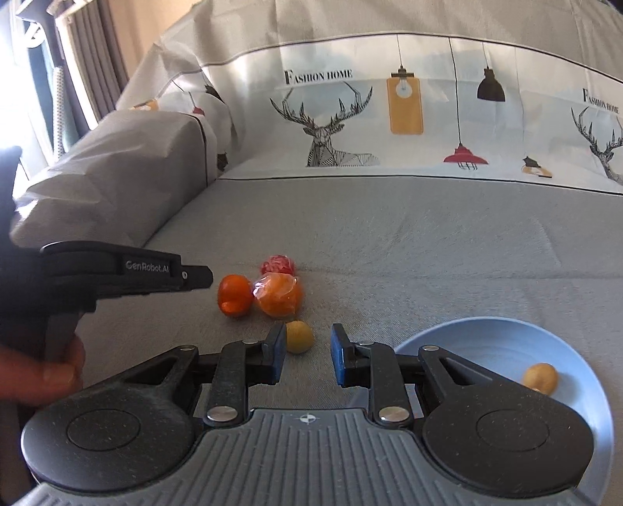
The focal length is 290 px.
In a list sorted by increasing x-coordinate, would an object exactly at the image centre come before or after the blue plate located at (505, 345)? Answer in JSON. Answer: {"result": "before"}
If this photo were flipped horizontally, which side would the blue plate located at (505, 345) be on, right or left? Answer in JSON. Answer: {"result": "left"}
